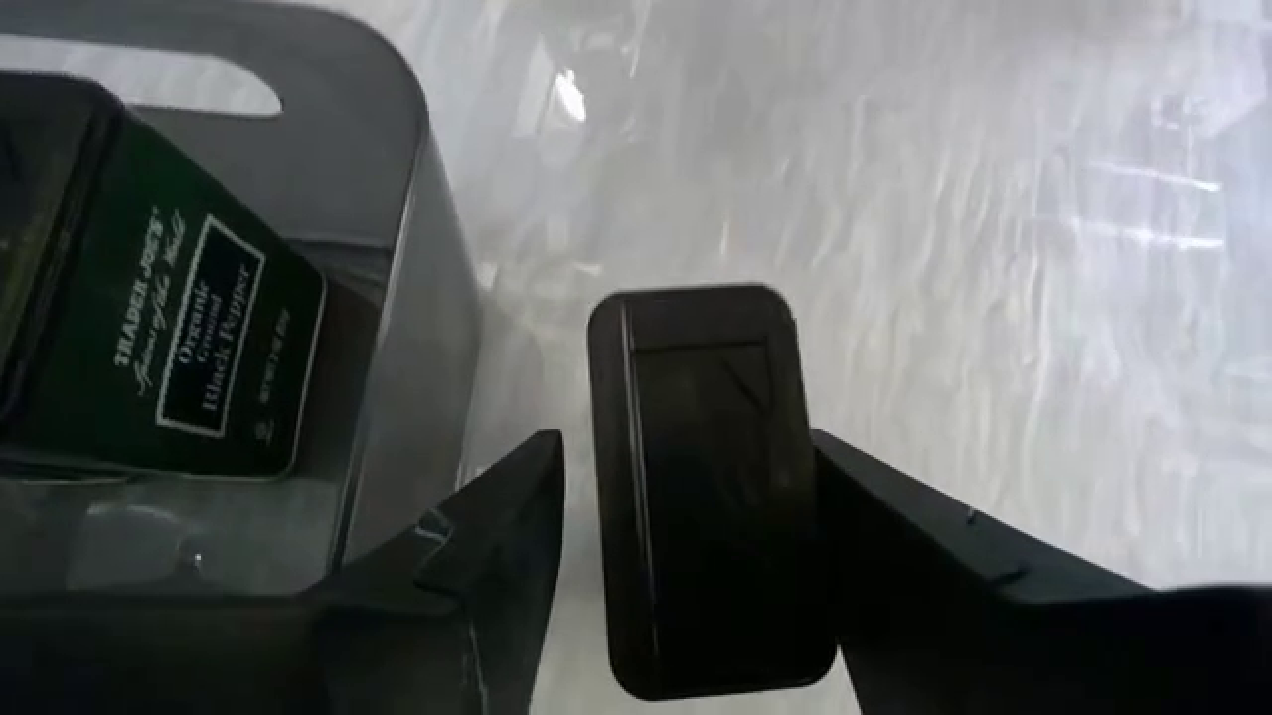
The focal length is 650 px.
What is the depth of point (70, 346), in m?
0.10
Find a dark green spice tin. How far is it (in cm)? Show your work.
Position in the image: (161, 296)
Edges: (162, 138), (162, 469)
Span in the image = 469 - 138 = 331 px
Physical span ≈ 6.3 cm
Distance = focal length × physical span / span in the image = 650 × 6.3 / 331 = 12.4 cm
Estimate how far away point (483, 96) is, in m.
0.20
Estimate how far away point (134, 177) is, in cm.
11.0
